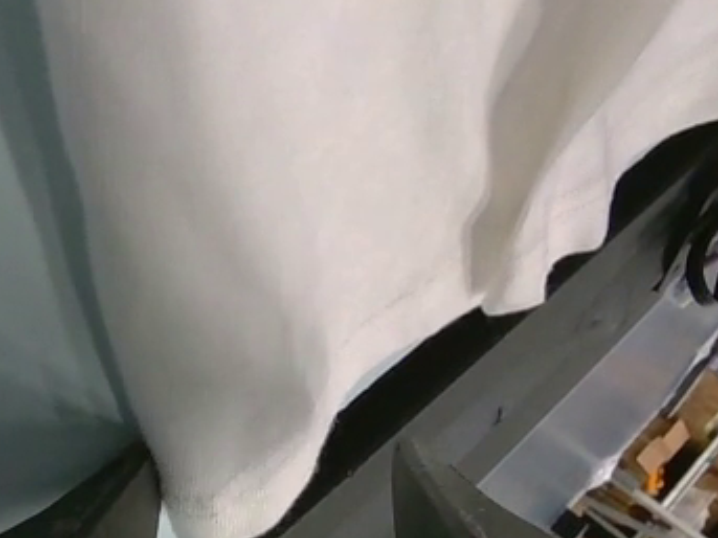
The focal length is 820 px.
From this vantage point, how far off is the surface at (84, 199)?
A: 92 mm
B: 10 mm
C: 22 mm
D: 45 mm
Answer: A
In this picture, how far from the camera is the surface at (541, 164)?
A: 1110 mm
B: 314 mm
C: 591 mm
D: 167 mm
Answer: D
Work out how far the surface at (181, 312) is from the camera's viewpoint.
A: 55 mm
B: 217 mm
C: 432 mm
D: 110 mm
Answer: D
